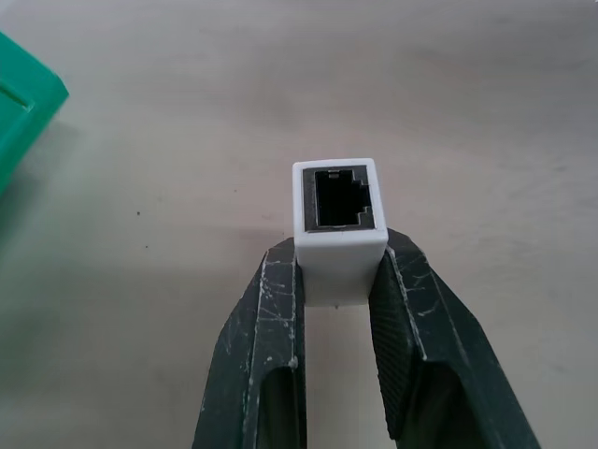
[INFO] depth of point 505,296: 0.111 m
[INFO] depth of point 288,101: 0.156 m
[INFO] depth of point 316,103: 0.155 m
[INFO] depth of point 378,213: 0.078 m
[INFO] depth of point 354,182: 0.084 m
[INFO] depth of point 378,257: 0.078 m
